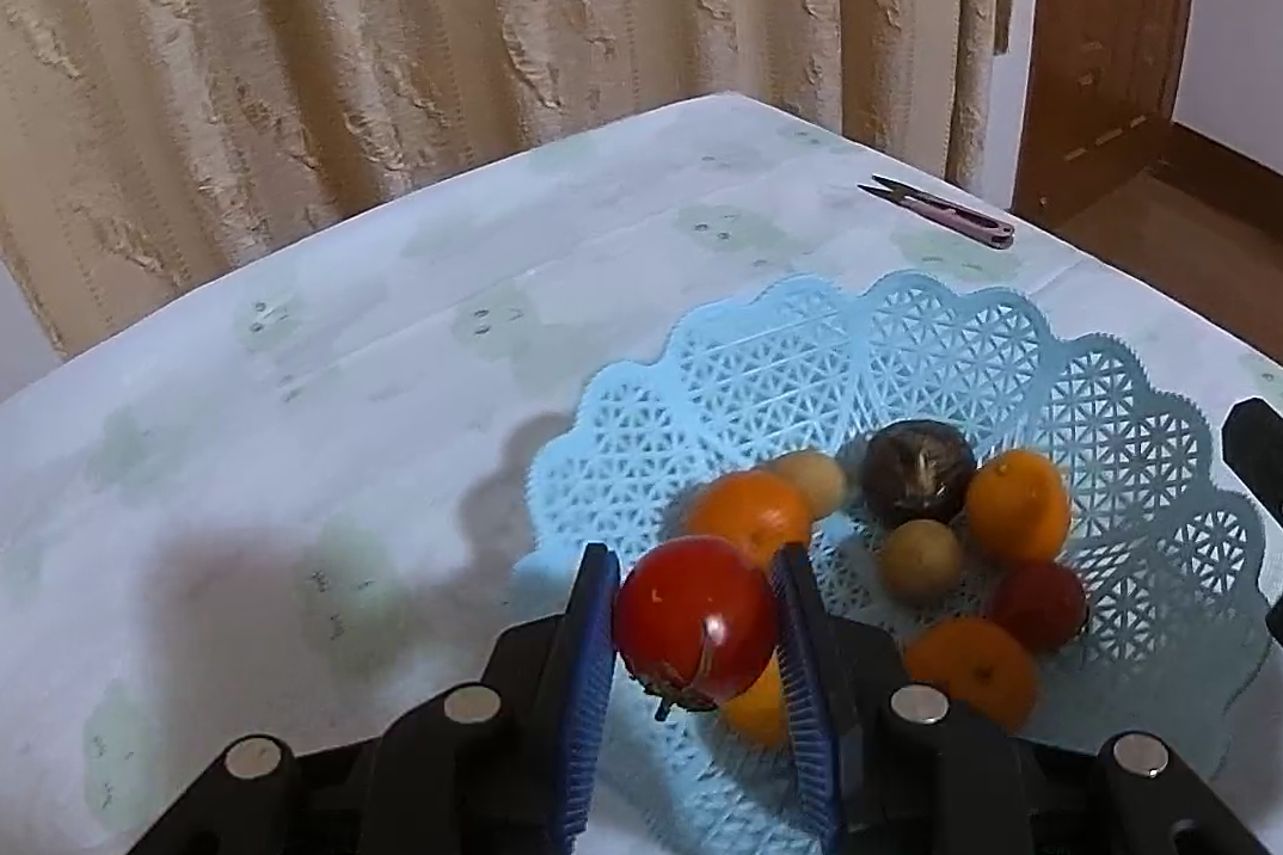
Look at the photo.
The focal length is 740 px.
- If you stretched a string from the red fruit located at (692, 626) straight to the blue basket located at (811, 362), how long would it be?
[A] 17.8 centimeters [B] 30.5 centimeters
- [A]
- Judging by the image, how wide do you think the red fruit located at (692, 626) is? Answer in cm.
- 2.5 centimeters
